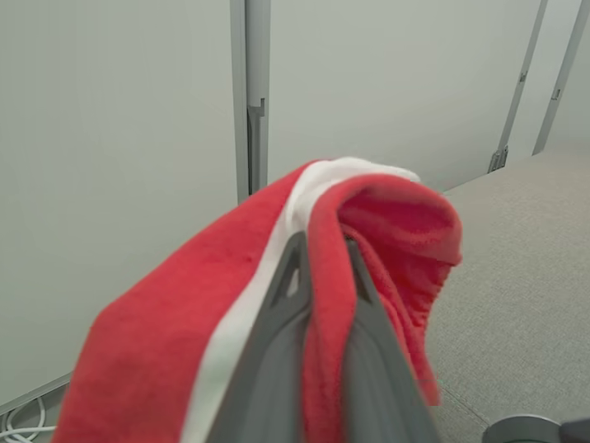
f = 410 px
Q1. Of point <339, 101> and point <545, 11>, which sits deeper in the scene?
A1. It's point <545, 11>.

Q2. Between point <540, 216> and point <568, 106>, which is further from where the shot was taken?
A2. point <568, 106>

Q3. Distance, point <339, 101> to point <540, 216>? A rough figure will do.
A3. About 47 centimeters apart.

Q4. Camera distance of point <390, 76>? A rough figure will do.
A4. It's about 94 centimeters away.

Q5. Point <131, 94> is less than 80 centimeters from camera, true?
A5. Yes

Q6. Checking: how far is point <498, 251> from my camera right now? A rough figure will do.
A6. That's 57 centimeters.

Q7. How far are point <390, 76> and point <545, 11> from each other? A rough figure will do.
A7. Somewhere around 79 centimeters.

